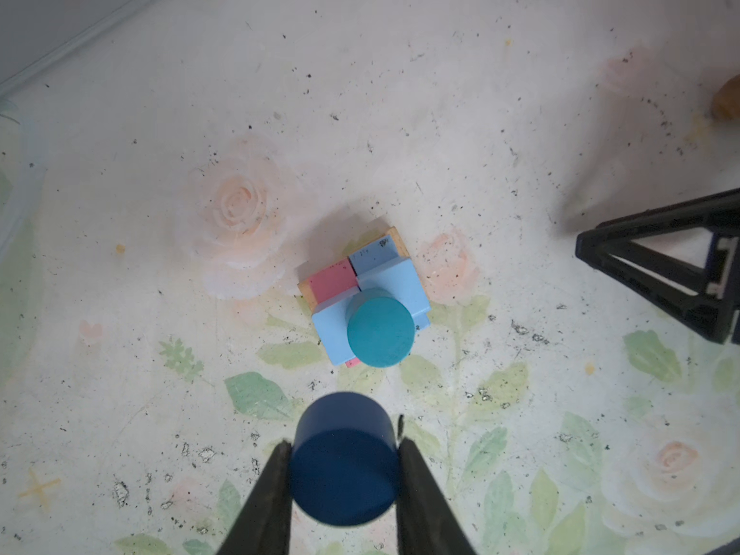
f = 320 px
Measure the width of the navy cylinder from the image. My estimate is 2.8cm.
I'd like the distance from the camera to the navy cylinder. Maybe 8.3cm.
